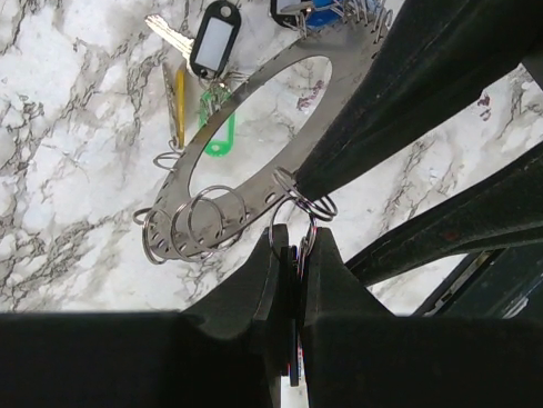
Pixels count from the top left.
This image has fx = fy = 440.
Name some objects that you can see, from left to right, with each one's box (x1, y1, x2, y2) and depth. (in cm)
yellow key tag: [175, 66, 187, 149], 27.4 cm
black key tag: [189, 0, 241, 78], 26.3 cm
green key tag: [199, 91, 235, 157], 30.2 cm

